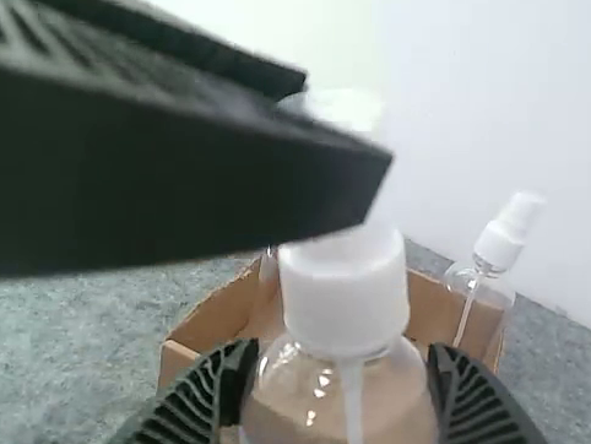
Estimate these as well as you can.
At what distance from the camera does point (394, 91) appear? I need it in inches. 19.0 in
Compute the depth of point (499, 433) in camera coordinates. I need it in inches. 3.5 in
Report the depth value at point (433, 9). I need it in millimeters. 439 mm
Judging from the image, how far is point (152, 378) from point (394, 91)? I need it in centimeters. 31.1 cm
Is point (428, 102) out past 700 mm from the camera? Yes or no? no
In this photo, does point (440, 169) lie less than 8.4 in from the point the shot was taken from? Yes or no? no
